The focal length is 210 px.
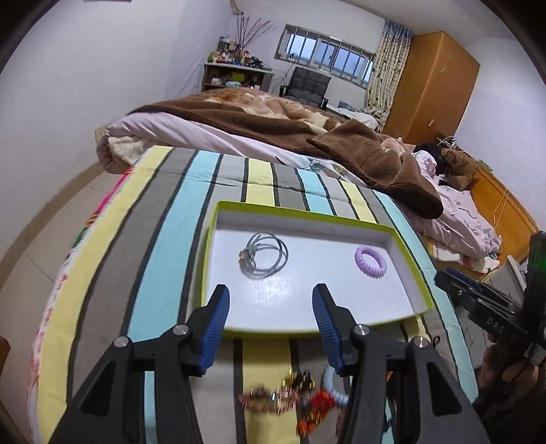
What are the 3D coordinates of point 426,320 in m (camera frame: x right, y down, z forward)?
(0.230, 0.124, 0.226)

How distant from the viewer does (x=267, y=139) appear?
647 millimetres

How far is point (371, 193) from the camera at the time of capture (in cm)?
45.7

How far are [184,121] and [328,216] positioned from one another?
510mm

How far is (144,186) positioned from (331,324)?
0.310m

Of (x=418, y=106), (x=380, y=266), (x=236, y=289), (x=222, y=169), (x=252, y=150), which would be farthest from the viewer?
(x=418, y=106)

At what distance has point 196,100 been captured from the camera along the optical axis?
620mm

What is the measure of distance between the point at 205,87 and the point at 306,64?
1.264 m

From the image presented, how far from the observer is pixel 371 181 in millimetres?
577

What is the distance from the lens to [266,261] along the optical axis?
235 millimetres

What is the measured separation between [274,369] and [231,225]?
0.567 ft

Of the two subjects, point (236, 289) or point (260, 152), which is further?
point (260, 152)

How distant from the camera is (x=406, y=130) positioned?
1.540 m

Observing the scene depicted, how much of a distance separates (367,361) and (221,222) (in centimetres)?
22.7

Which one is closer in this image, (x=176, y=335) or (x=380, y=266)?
(x=176, y=335)

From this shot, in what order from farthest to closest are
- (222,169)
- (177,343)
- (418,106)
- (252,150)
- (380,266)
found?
(418,106) > (252,150) > (222,169) > (380,266) > (177,343)

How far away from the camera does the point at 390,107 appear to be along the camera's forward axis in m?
1.845

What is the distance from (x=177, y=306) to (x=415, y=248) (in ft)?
1.335

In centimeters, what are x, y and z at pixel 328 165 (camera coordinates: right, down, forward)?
(17.4, -20.8, 58.4)

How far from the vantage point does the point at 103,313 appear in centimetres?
13.9

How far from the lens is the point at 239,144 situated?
1.763 feet

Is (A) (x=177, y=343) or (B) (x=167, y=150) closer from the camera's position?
(A) (x=177, y=343)

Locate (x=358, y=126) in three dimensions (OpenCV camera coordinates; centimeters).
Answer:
(36.3, -44.3, 71.8)
